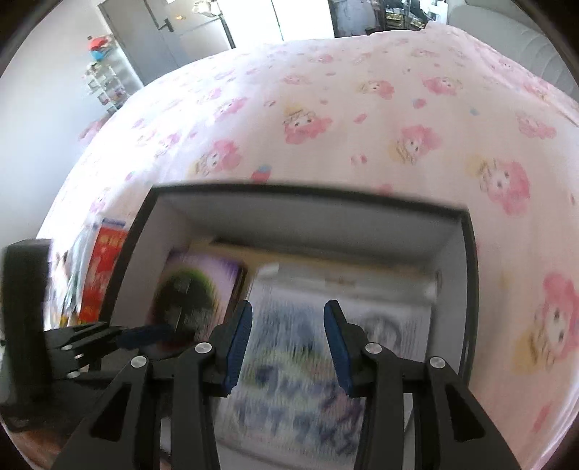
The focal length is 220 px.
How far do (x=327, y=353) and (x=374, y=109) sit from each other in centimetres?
38.4

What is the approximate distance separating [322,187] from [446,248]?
125mm

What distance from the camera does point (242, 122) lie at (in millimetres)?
364

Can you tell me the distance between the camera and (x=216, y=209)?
0.713 ft

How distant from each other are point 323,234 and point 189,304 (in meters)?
0.151

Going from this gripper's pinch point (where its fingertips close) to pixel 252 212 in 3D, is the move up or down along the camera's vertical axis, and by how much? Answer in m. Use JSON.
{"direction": "up", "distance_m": 0.070}

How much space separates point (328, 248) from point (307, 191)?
0.077 m

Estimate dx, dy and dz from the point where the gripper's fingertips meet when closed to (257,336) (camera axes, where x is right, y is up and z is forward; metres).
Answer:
(-0.026, -0.041, 0.056)

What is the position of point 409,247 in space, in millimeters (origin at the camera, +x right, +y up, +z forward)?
(115, 1, 187)

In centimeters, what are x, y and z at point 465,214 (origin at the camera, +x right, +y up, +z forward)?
(13.6, 2.6, 12.8)

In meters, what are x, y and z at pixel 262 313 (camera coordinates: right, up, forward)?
(-0.021, -0.058, 0.193)

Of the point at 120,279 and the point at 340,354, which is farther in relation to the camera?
the point at 120,279

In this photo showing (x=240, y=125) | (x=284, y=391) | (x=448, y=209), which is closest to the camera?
(x=448, y=209)

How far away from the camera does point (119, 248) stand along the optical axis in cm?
27.3

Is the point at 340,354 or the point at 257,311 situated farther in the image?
the point at 257,311

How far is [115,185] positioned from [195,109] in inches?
11.00

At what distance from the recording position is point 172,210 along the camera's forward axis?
23.1cm

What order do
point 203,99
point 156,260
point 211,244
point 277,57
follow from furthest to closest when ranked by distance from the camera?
point 277,57, point 203,99, point 211,244, point 156,260

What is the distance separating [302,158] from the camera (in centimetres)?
30.0

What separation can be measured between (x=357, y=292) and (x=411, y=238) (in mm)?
68

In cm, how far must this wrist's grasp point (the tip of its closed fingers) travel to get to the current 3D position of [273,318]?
6.7

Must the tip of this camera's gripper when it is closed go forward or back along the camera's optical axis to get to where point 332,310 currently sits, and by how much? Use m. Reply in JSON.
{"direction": "back", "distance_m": 0.027}

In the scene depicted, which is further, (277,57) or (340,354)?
(277,57)

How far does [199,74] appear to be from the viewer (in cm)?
64.2

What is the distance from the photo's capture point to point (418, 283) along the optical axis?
0.176m

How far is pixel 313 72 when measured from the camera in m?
0.434

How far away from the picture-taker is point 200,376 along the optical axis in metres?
0.062
